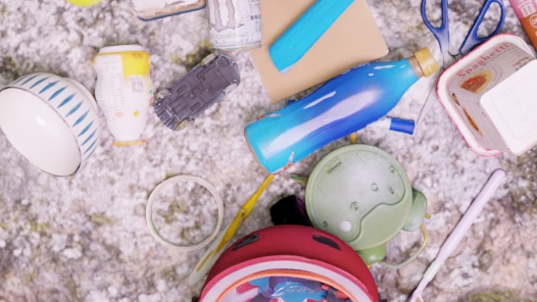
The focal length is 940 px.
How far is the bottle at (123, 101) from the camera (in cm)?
101.9
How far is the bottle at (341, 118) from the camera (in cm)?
101.0
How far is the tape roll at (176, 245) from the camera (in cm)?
105.1
